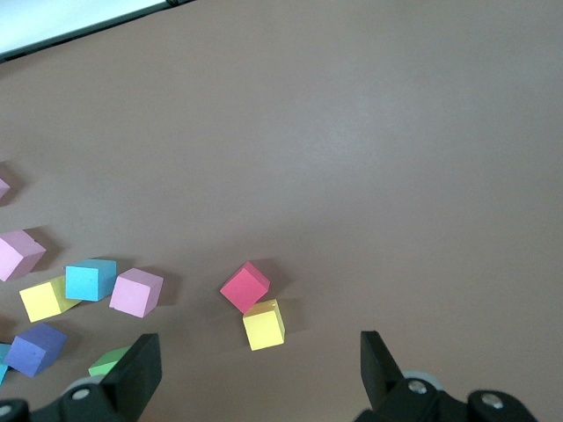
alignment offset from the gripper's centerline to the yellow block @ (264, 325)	19 millimetres to the left / 186 millimetres down
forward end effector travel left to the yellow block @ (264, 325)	409 millimetres
